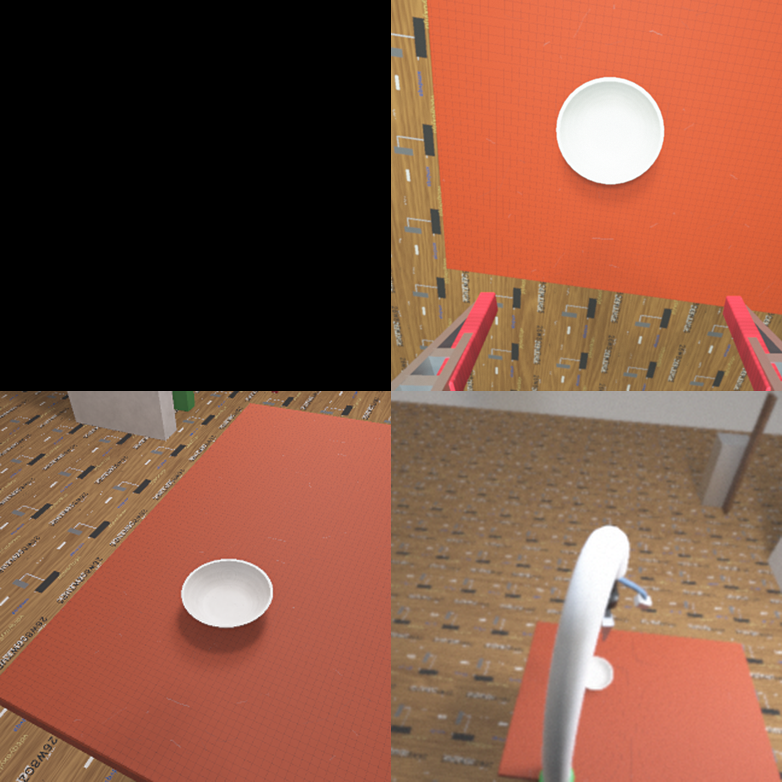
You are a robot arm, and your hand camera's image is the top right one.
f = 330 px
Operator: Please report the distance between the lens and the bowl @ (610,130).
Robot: 37.5 cm
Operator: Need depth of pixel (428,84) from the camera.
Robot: 105.7 cm
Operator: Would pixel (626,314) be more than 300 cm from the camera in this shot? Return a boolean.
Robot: false
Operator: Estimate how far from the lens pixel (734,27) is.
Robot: 32.4 cm
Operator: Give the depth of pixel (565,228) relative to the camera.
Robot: 43.8 cm
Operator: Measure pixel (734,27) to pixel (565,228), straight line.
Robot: 30.1 cm
